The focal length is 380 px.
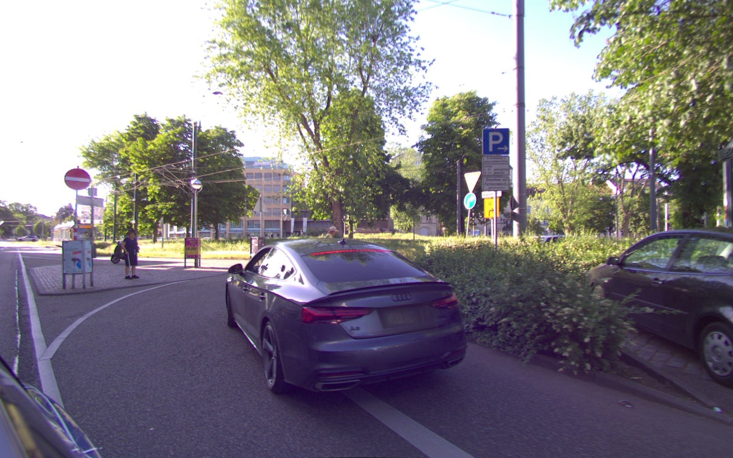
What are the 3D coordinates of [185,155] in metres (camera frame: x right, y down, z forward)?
(-16.53, -6.63, 35.98)

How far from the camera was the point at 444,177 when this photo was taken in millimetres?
34758

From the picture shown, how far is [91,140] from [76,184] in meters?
46.3

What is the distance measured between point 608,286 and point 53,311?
30.5 feet

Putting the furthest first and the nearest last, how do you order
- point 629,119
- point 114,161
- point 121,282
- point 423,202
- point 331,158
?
point 114,161, point 423,202, point 331,158, point 121,282, point 629,119

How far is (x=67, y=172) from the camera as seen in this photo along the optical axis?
10308mm

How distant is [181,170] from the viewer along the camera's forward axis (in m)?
36.3

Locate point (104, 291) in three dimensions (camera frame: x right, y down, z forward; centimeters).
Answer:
(-666, 162, 989)

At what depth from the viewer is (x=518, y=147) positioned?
2479 inches

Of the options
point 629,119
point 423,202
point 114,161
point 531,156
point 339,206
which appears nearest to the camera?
point 629,119

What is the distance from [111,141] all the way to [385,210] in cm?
3724

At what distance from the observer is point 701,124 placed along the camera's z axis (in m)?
7.77

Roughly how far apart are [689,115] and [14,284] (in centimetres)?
1794

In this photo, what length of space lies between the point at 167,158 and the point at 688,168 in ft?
153

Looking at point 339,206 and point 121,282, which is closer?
point 121,282

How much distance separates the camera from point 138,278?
12543mm

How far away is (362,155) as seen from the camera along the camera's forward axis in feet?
97.7

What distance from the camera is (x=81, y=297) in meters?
9.00

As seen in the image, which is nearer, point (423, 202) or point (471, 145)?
point (471, 145)

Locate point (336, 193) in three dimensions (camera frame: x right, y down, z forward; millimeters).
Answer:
(-1791, -2478, 28641)

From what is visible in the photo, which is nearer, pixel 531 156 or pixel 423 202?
pixel 423 202

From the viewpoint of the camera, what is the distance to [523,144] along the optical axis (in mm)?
59589

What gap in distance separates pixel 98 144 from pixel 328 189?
128 ft
